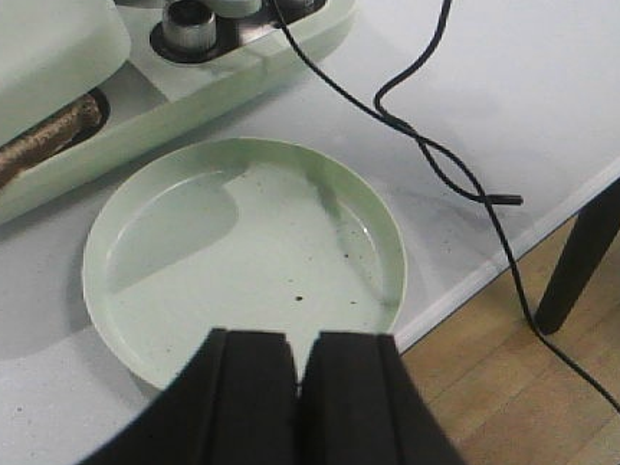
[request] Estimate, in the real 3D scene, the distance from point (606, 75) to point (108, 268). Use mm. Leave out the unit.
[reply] 403
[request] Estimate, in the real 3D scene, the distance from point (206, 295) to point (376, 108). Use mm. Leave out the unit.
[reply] 200
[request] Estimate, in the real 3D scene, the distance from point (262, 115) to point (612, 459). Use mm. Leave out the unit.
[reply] 983
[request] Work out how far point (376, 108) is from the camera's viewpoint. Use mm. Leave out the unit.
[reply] 517
